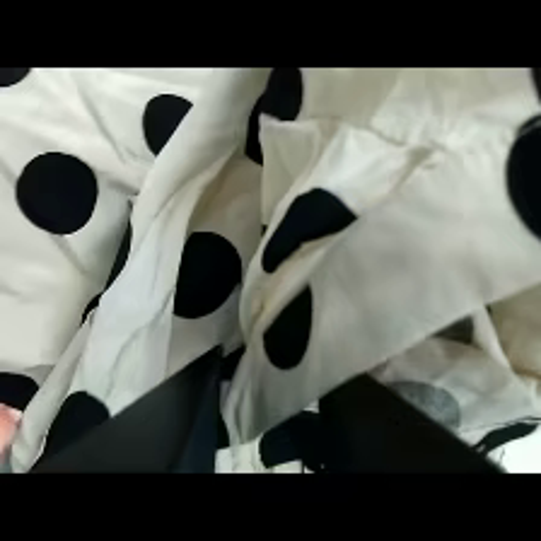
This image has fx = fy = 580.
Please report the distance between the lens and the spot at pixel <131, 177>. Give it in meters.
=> 0.199 m
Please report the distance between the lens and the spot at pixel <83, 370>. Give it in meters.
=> 0.139 m
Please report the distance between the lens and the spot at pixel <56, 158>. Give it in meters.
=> 0.185 m
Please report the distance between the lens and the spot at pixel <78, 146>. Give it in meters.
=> 0.189 m
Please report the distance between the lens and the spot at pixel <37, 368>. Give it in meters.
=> 0.183 m
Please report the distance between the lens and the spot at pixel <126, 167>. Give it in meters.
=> 0.198 m
